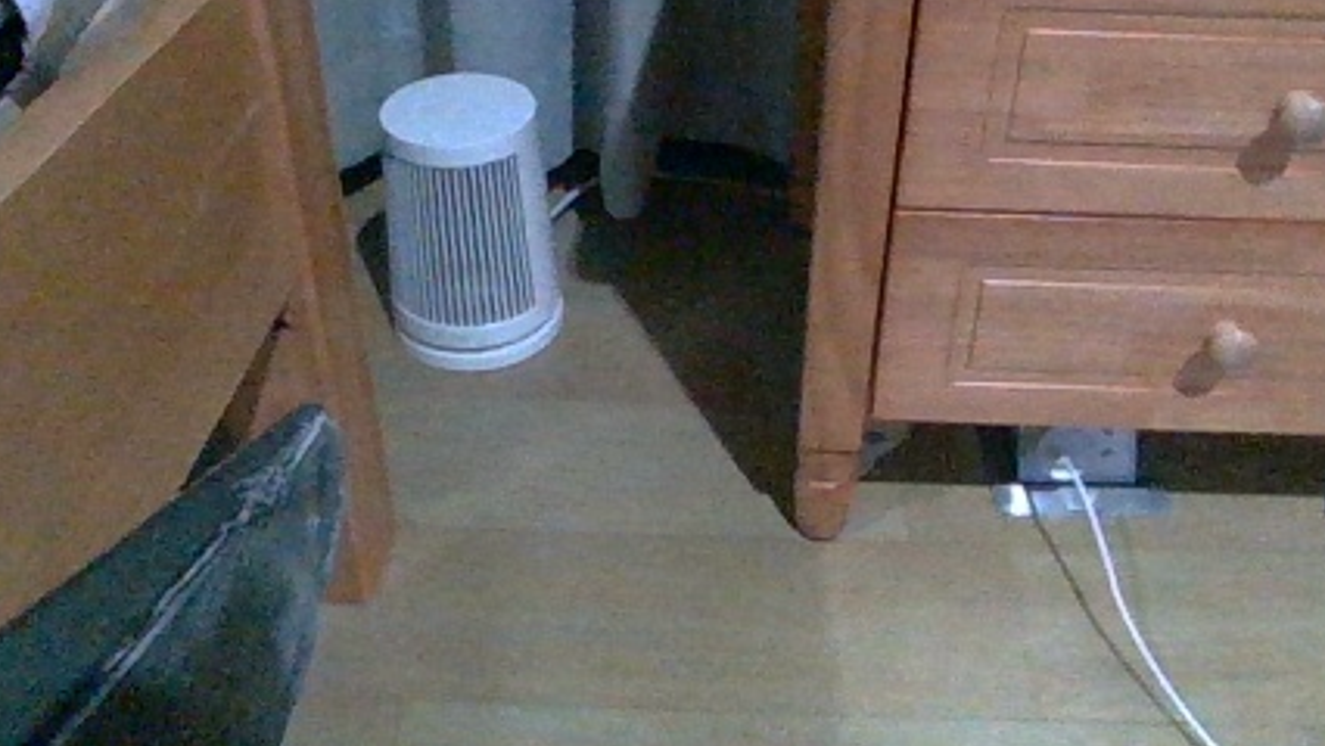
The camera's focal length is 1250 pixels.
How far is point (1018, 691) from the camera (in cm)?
70.3
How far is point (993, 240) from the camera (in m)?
0.66
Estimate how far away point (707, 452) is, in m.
0.87
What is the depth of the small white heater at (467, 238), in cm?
93.3
